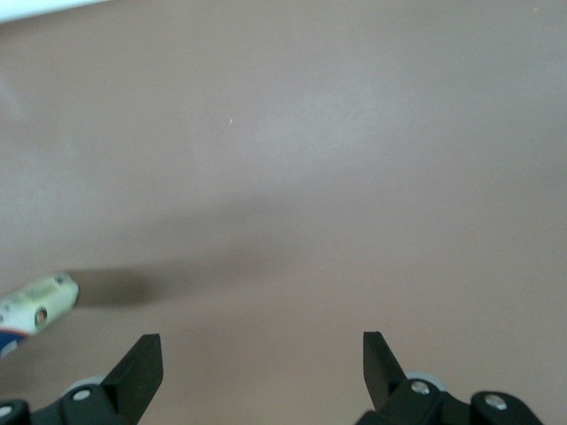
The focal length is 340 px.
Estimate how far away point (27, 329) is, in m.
0.49
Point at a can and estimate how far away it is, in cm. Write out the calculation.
Position in the image: (32, 307)
Edges: (18, 290), (43, 328)
Span in the image = sqrt((43 - 18)**2 + (328 - 290)**2) = 45 px
Actual span ~ 6.9 cm
Depth = focal length * actual span / span in the image = 340 * 6.9 / 45 = 52.1 cm
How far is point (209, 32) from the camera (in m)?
0.58
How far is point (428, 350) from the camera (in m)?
0.69
